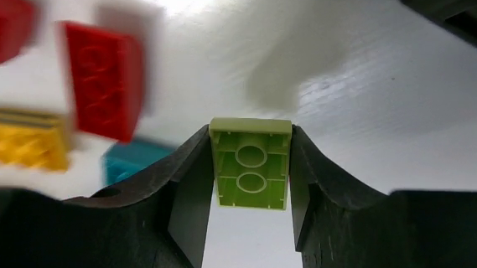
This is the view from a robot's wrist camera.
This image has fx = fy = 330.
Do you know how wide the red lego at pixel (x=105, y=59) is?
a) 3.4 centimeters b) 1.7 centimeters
a
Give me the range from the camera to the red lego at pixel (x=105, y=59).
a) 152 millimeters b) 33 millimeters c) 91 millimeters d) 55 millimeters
a
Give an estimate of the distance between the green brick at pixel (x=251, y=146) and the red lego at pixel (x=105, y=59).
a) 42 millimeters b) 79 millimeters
b
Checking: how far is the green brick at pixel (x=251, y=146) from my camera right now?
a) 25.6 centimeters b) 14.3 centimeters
b
